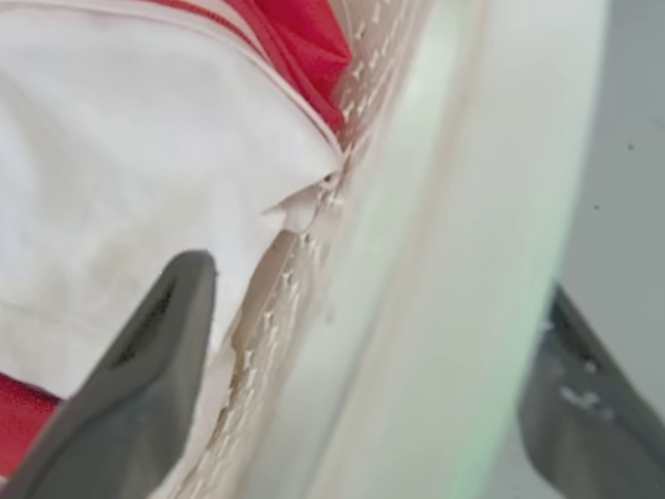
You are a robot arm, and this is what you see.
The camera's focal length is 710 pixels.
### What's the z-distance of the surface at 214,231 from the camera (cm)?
18.9 centimetres

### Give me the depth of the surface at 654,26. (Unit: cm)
23.4 centimetres

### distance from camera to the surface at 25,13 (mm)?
182 millimetres

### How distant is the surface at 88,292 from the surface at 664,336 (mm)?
179 millimetres

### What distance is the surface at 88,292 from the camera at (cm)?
19.0 centimetres

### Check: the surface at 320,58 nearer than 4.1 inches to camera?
no

